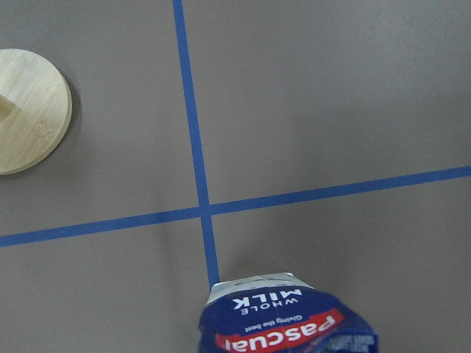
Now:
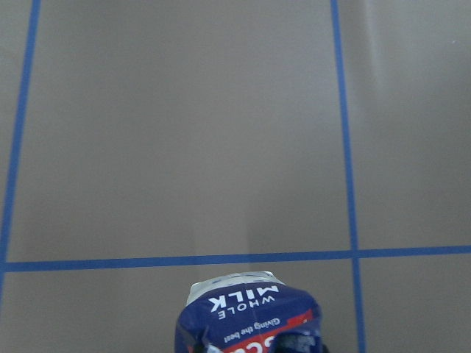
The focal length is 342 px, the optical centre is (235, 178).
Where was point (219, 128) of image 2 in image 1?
[426, 25]
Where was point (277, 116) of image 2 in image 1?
out of view
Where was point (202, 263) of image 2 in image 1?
[449, 175]
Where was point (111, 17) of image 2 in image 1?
out of view
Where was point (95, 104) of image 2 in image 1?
[285, 22]
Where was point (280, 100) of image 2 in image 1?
out of view
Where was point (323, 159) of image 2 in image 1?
out of view
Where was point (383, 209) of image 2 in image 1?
out of view
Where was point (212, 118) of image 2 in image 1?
[414, 16]
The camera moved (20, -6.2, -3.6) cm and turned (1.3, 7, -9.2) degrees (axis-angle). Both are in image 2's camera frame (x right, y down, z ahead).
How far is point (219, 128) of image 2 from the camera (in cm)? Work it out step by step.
In image 1: (426, 25)
Lens distortion: small
With the camera's turn undone = (426, 25) rotated by (-1.3, -7, 9.2) degrees = (393, 70)
Shift in x = 393 - 219 = 174 px
Pixels from centre = 393 - 235 = 158 px
Depth = (focal length * move right - pixels from centre * move ahead) / shift = (342 * 20 - 158 * (-3.6)) / 174 = (6840 - (-568.8)) / 174 = 7408.8 / 174 = 42.6 cm
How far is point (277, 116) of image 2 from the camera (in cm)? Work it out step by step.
In image 1: out of view, so can't triangulate
Depth by eye ~ 44.1 cm
